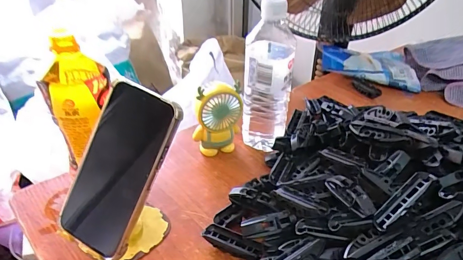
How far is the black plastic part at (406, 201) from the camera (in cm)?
33.8
